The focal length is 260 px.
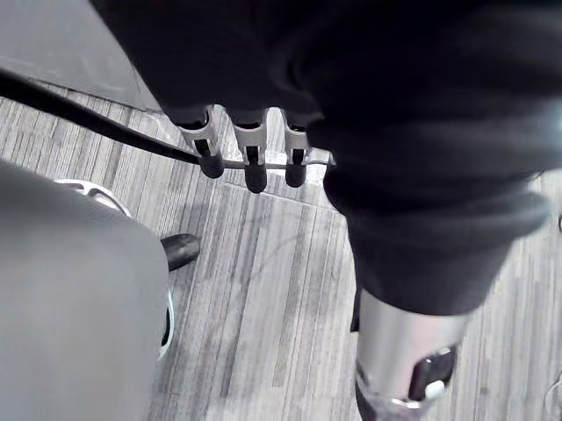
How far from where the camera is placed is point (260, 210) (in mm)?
647

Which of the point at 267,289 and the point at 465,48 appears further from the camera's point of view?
the point at 267,289

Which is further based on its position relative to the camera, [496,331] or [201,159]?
[496,331]

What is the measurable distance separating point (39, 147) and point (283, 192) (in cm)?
52.2

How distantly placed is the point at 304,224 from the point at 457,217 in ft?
2.026

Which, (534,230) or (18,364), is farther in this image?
(18,364)

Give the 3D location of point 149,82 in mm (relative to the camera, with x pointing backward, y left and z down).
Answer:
(-98, 50, -50)

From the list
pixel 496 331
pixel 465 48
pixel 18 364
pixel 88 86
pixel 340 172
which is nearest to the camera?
pixel 465 48

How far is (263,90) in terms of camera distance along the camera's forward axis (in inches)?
3.66

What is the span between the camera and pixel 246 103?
107mm

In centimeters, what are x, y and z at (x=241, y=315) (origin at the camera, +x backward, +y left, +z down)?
(-62.6, 10.6, 22.4)

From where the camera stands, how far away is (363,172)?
6.2 centimetres

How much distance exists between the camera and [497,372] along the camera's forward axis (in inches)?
31.28

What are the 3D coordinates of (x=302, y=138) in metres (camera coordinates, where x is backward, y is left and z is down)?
(-0.148, -0.008, -0.045)

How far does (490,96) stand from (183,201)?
624 mm

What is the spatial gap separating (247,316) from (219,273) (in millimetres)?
122

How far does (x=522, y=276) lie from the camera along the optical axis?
0.841 metres

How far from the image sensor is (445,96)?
4.6 cm

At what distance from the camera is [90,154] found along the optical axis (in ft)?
1.891

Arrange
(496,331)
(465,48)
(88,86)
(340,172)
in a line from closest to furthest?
1. (465,48)
2. (340,172)
3. (88,86)
4. (496,331)

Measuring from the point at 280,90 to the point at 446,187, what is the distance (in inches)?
2.49

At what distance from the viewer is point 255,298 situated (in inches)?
25.02

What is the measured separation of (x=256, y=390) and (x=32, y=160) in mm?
694
